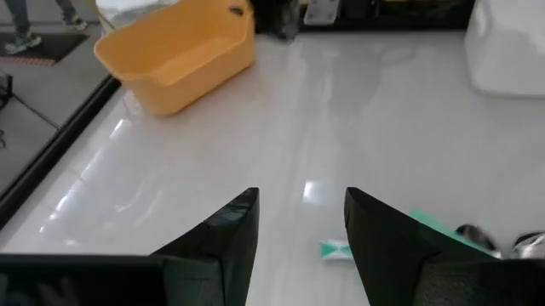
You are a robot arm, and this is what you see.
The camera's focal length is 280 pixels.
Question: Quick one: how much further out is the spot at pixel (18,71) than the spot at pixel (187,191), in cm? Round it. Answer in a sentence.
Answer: It's 206 cm deeper.

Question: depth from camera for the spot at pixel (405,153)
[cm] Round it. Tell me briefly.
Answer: Around 29 cm.

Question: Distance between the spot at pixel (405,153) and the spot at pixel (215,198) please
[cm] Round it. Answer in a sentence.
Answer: It comes to 20 cm.

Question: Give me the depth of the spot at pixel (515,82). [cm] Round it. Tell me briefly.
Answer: 30 cm, roughly.

